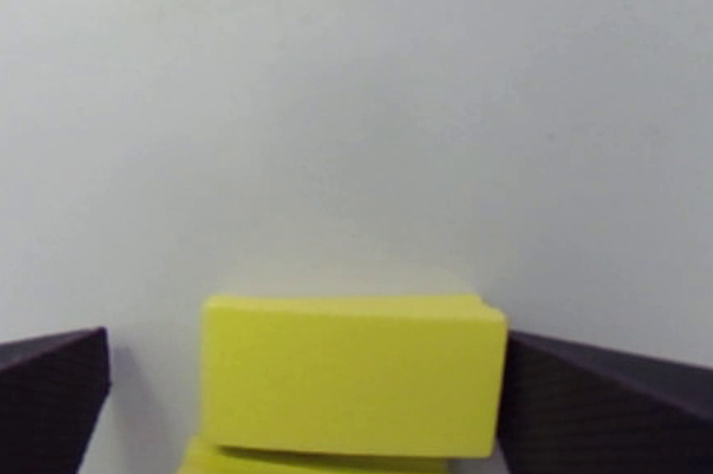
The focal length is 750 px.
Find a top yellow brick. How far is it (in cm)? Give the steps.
Pixel: (354, 384)
Opposite edges: (200, 377), (502, 377)
Size in the image = 502 - 200 = 302 px
Physical size ~ 4.2 cm
Depth = focal length * physical size / size in the image = 750 * 4.2 / 302 = 10.4 cm
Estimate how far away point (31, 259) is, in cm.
11.8
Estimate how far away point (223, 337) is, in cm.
9.9
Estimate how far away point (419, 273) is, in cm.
11.3
